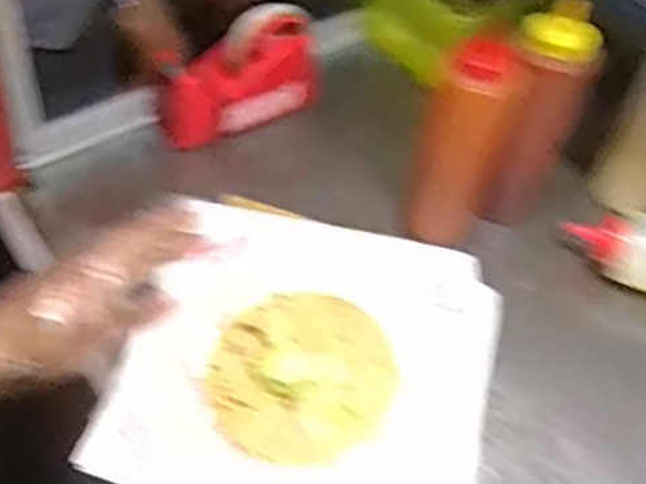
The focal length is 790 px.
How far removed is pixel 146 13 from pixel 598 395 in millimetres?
948

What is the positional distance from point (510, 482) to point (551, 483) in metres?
0.028

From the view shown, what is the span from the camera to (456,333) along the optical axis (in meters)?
0.639

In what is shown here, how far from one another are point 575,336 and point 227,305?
280 millimetres

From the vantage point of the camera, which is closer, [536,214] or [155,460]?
[155,460]

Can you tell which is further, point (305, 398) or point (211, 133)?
point (211, 133)

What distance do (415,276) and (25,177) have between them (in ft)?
1.217

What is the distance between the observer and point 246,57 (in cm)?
74.2

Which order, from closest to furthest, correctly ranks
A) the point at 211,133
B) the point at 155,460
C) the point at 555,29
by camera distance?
the point at 155,460 < the point at 555,29 < the point at 211,133

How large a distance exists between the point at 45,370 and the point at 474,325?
33.4 cm

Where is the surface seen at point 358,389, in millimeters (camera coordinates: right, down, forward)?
(26, 110, 596)

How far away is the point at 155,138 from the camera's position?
78.1cm

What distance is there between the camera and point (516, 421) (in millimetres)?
594

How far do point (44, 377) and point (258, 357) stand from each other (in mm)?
166

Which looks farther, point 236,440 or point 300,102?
point 300,102

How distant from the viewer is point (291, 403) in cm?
57.8

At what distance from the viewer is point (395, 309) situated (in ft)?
2.125

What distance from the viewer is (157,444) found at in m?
0.544

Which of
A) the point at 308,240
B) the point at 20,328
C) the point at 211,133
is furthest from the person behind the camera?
the point at 211,133

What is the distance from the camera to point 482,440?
0.581 meters

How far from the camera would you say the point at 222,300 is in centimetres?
64.5

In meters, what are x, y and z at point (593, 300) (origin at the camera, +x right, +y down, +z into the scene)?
(0.225, 0.048, 0.683)

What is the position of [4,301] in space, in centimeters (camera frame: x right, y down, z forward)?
(-20.2, 3.8, 48.6)
